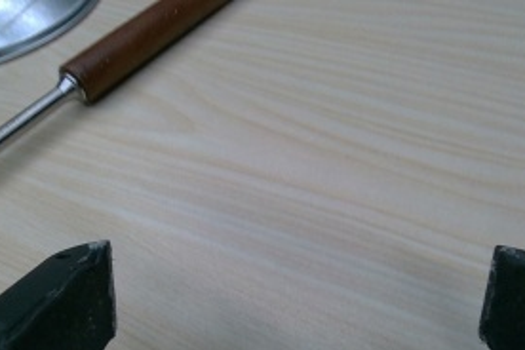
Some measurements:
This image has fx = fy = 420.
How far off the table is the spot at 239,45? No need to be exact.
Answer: 0 millimetres
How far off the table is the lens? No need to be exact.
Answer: 117 millimetres
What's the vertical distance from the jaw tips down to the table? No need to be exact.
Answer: 19 millimetres
